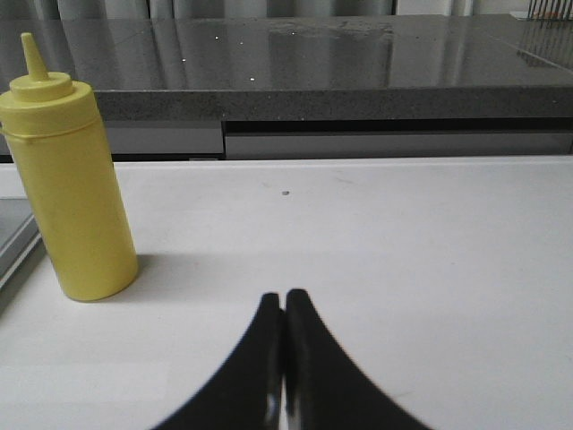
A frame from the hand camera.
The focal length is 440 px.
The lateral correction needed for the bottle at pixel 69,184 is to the left.
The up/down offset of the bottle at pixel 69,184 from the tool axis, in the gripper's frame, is 2 centimetres down.
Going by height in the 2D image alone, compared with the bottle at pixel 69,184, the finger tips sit lower.
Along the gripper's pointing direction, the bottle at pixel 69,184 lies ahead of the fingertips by 19 centimetres.
